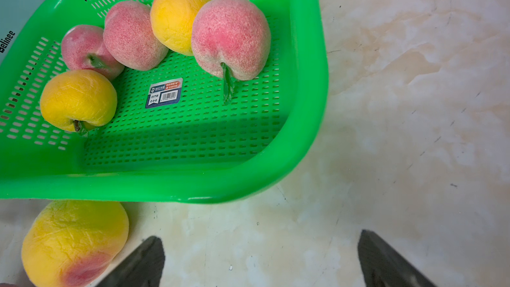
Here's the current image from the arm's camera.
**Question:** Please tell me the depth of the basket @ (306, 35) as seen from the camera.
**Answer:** 13.2 centimetres

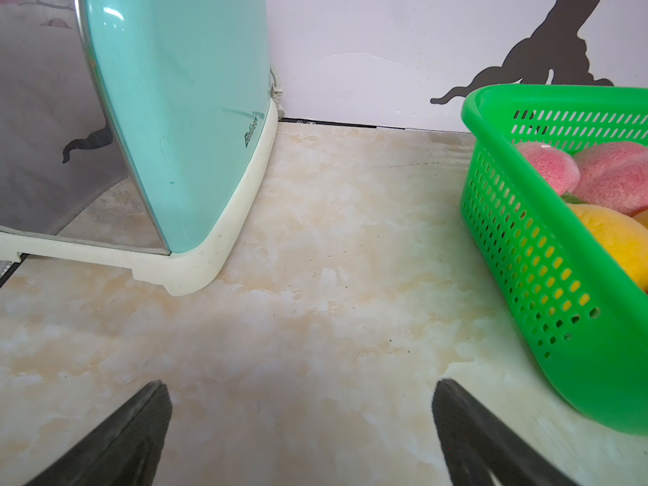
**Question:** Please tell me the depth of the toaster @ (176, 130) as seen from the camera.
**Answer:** 14.2 centimetres

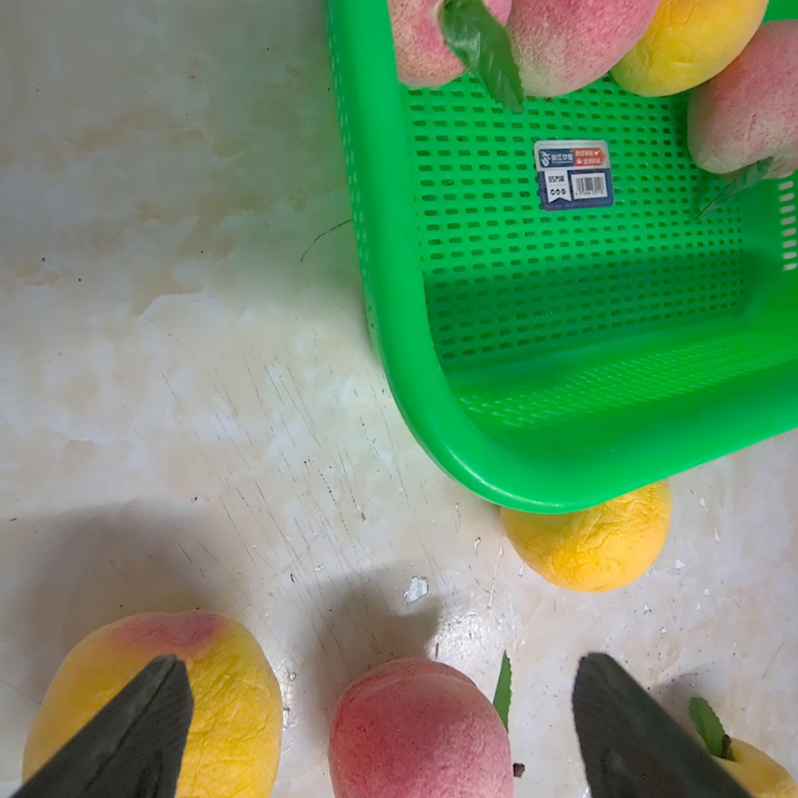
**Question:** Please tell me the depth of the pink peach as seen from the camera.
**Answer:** 17.9 centimetres

